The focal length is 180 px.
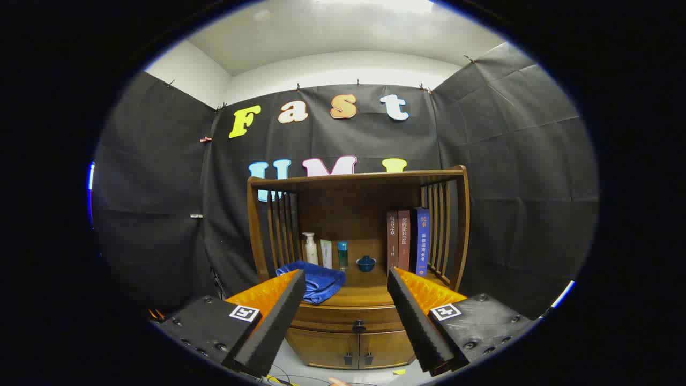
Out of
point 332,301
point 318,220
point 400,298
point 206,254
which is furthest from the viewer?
point 206,254

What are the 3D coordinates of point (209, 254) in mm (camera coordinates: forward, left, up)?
(1013, 1098, -500)

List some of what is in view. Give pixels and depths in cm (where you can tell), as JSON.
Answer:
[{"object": "dark knob", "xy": [358, 325], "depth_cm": 36.0}, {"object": "crumpled blue towel", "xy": [320, 283], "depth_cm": 42.9}, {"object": "brown wooden cabinet", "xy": [358, 257]}]

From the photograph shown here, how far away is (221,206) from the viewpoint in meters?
1.05

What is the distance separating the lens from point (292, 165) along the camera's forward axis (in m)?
1.07

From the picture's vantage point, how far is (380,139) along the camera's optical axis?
1.08m

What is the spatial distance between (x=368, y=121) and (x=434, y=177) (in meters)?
0.89

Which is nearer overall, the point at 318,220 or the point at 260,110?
the point at 318,220

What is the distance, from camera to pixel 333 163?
1.07 m

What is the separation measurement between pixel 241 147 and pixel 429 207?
4.202 ft

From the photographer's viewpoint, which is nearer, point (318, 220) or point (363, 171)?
point (318, 220)

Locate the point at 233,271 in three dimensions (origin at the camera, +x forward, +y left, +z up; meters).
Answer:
(1.046, 0.879, -0.628)

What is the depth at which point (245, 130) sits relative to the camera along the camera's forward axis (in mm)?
1093

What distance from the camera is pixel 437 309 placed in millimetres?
63

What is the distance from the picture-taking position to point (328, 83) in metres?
1.15

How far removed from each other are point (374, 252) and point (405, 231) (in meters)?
0.23

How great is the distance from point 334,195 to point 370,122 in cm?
73.0

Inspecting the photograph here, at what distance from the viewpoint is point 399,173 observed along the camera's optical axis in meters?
0.38
